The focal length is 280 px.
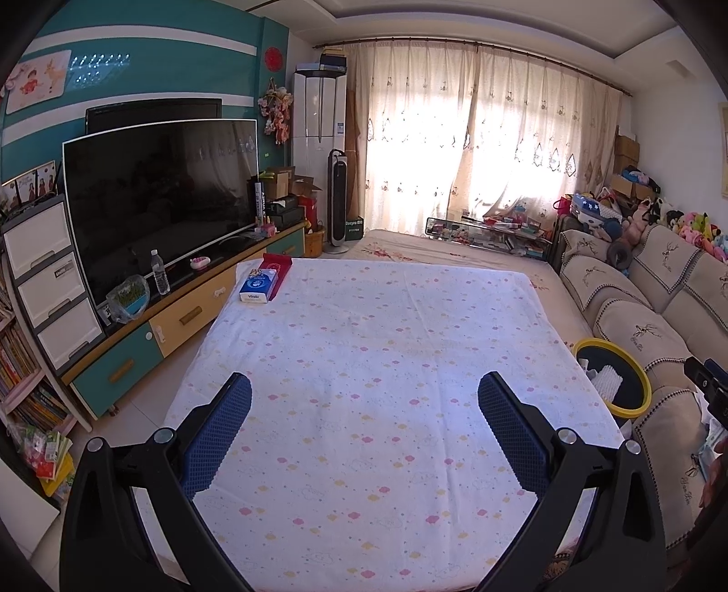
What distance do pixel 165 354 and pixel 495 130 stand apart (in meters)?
3.21

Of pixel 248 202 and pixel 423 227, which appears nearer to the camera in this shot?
pixel 248 202

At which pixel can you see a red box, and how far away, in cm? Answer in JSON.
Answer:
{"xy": [276, 267], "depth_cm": 55.8}

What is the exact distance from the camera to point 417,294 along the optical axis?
523 mm

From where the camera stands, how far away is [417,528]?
7.08 inches

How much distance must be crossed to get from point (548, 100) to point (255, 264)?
3.06 meters

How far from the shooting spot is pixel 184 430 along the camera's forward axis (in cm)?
6.7

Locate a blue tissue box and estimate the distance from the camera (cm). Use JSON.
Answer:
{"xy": [258, 284], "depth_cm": 48.5}

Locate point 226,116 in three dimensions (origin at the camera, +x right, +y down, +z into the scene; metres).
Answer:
(-1.052, -1.428, 1.645)

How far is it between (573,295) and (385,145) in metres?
2.27

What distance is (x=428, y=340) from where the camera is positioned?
41.0 cm

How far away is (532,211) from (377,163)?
1.72 m

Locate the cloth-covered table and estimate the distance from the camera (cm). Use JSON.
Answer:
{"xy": [364, 346], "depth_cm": 39.4}

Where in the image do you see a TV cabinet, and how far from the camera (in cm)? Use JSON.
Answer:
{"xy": [181, 313], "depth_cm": 122.8}

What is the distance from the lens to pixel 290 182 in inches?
83.12

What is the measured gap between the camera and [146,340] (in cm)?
102.6

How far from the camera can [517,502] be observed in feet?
0.62

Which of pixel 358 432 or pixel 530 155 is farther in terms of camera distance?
pixel 530 155

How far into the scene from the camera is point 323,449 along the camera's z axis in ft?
0.83

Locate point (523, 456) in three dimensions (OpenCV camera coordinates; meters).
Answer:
(0.051, 0.049, 0.067)

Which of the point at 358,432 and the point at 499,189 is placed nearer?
the point at 358,432
